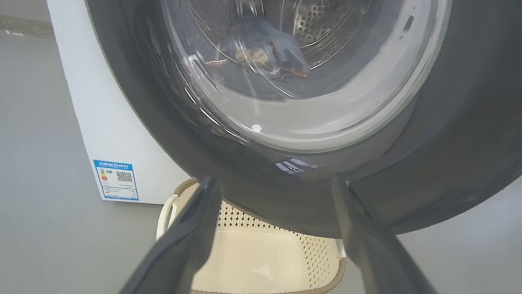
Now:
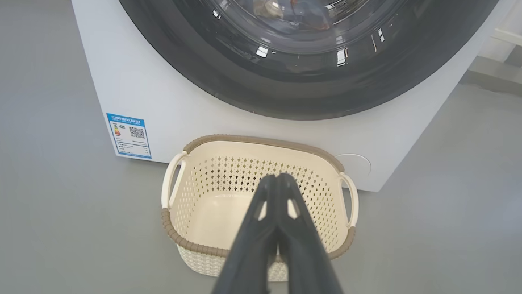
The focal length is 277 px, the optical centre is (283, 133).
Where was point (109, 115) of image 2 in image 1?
[96, 162]
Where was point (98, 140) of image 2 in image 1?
[82, 185]
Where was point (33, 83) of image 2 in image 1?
[9, 128]
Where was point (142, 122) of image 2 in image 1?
[130, 167]
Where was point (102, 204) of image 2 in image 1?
[91, 252]
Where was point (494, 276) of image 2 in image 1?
[475, 289]
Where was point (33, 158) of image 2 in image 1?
[14, 208]
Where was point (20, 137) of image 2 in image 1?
out of view
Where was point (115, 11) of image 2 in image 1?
[106, 66]
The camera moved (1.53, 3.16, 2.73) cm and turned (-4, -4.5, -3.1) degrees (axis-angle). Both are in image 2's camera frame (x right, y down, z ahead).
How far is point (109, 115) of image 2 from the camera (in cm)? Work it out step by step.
Match in image 1: (96, 162)
Lens distortion: small
Corrected for the turn = (96, 162) rotated by (4, 4.5, 3.1) degrees = (126, 133)
Parallax in y = 133 - 115 = 18 px
Pixels from centre = 133 - 133 = 0 px
Depth = (focal length * move down - pixels from centre * move ahead) / parallax = (277 * 3.16 - 0 * 2.73) / 18 = (875.32 - 0) / 18 = 875.32 / 18 = 48.6 cm
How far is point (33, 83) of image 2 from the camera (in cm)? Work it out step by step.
Match in image 1: (9, 128)
Lens distortion: too large to triangulate
Depth ~ 71.0 cm
